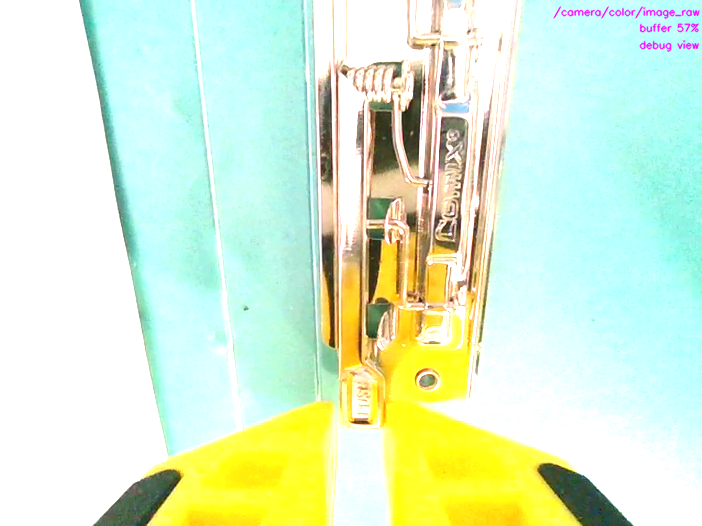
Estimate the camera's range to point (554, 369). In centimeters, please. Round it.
10 cm
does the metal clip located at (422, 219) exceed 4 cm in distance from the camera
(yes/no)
Yes
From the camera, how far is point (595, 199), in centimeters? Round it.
8 cm
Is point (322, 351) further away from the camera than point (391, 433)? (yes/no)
Yes
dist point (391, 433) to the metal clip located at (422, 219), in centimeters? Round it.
4 cm
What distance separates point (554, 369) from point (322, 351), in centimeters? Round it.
5 cm
